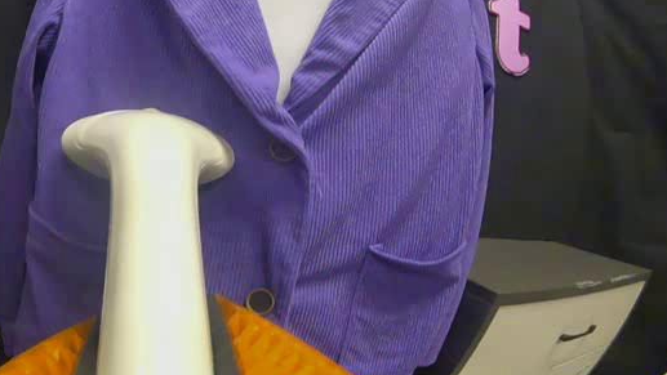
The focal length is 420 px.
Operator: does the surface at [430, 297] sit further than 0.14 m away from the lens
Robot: Yes.
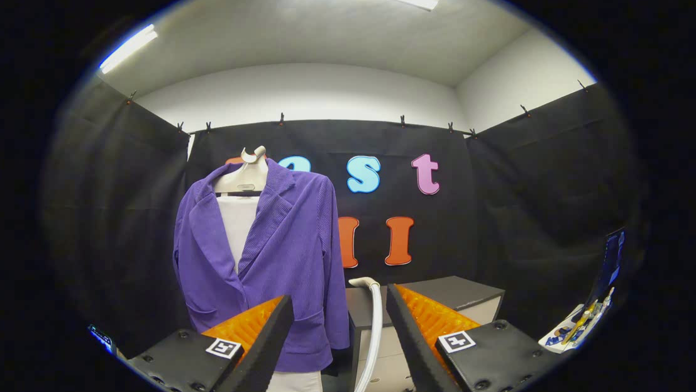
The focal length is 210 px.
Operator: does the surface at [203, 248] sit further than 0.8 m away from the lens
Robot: No.
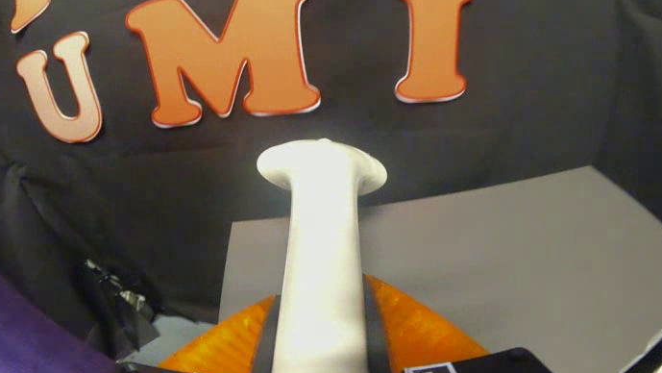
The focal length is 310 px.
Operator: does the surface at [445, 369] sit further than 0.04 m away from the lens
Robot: Yes.
